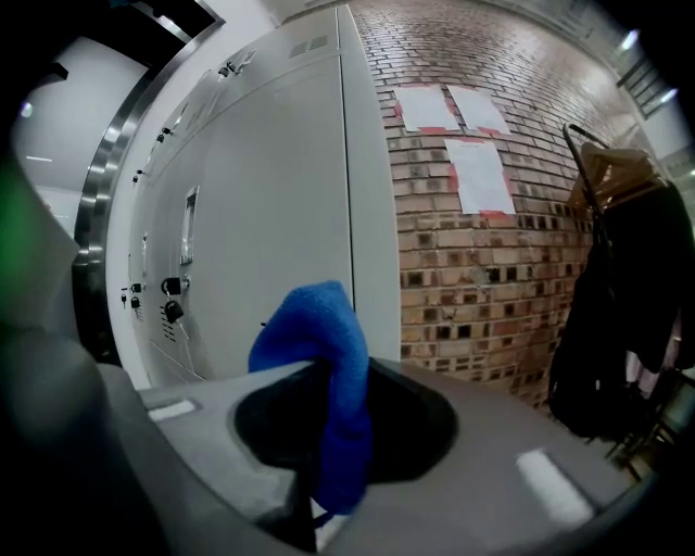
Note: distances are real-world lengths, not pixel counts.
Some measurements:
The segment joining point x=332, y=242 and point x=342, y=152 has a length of 7.3 cm.
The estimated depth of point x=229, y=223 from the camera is 14.1 cm.
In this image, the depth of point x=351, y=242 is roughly 11.1 cm.
